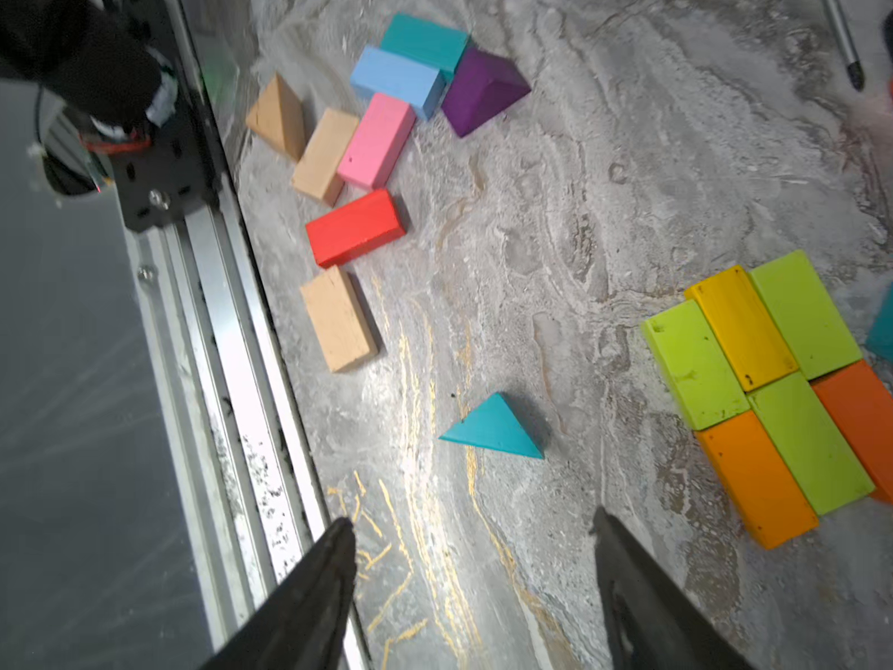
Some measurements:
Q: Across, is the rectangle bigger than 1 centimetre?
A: yes
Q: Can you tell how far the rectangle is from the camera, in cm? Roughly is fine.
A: about 20 centimetres
